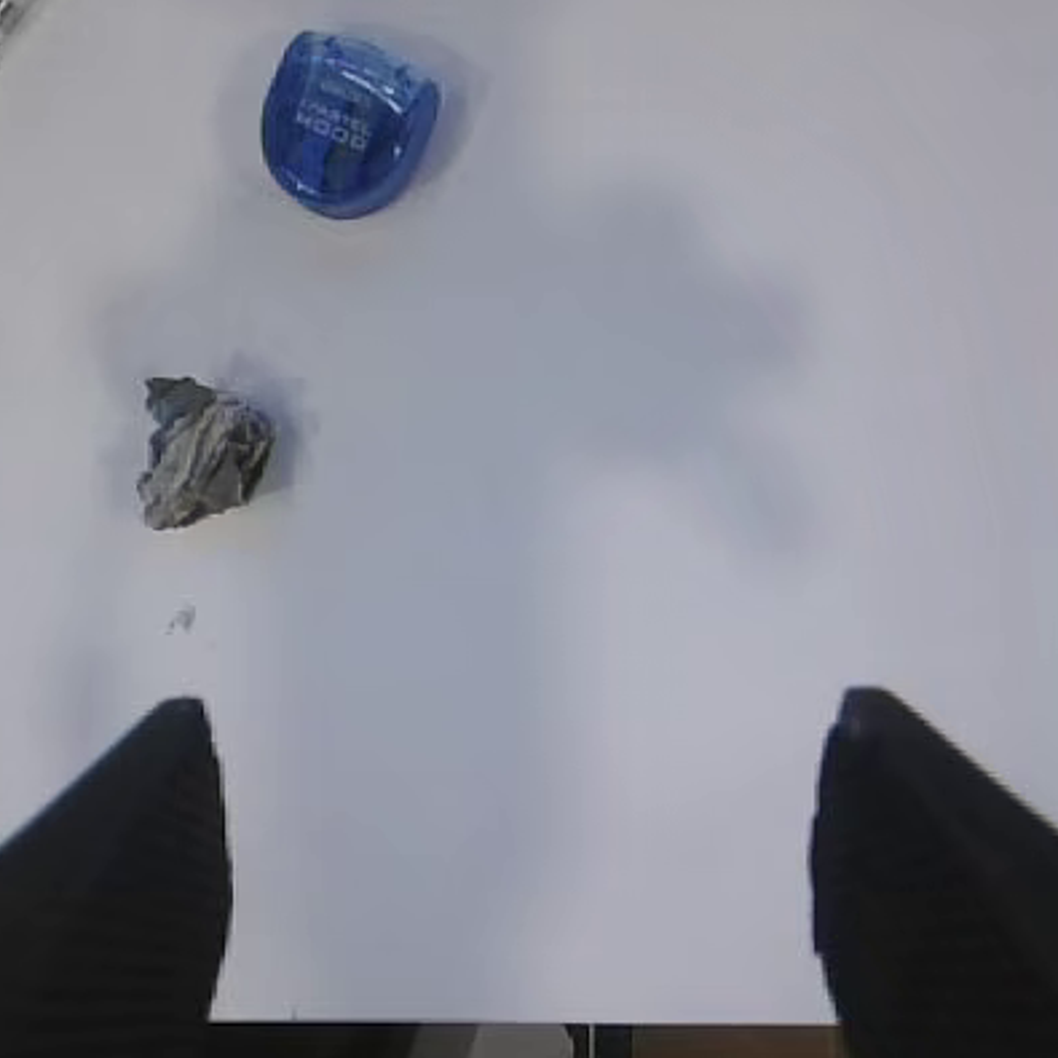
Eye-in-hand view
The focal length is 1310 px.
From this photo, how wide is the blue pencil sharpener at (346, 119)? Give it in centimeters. 4cm
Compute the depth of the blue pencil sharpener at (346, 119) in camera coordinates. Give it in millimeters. 301mm
